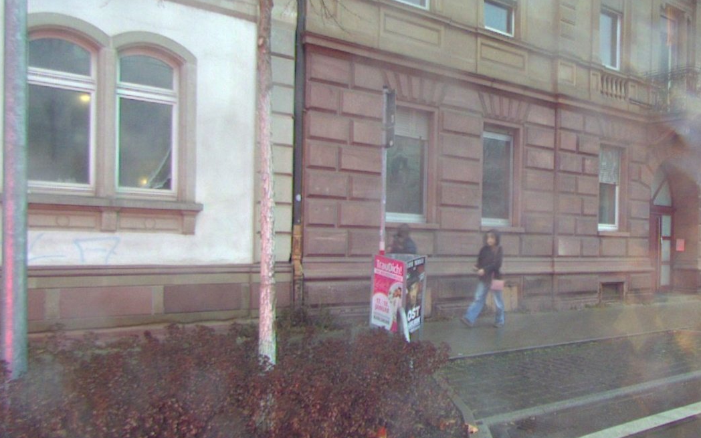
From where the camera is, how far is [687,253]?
1724 centimetres

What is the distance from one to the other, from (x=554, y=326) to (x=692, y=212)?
29.5 feet

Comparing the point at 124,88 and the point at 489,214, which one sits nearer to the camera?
the point at 124,88

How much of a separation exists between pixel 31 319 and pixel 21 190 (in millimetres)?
1455

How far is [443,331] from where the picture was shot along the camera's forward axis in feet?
32.8

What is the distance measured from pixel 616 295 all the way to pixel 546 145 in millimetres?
4080

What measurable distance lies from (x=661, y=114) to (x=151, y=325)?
12.2 metres

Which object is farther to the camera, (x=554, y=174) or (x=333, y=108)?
(x=554, y=174)

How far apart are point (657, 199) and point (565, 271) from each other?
5.14 m

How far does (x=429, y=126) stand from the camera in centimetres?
1187

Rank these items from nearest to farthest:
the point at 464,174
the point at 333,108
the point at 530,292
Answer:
the point at 333,108, the point at 464,174, the point at 530,292

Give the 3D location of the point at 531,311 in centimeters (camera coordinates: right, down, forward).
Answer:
(356, 173, 1265)

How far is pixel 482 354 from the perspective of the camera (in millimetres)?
8589

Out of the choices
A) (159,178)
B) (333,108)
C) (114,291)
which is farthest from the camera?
(333,108)

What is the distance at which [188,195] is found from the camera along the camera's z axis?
9.36m

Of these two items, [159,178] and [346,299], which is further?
[346,299]

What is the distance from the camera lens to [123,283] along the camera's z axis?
8830 mm

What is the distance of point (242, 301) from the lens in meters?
9.73

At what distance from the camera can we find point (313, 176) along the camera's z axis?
33.8ft

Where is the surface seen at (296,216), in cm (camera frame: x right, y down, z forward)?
(-78, -2, 1014)

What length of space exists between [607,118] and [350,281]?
7580mm

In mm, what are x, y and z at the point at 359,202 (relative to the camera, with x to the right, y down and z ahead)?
(166, -243, 10741)

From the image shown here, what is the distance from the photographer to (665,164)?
1713 centimetres
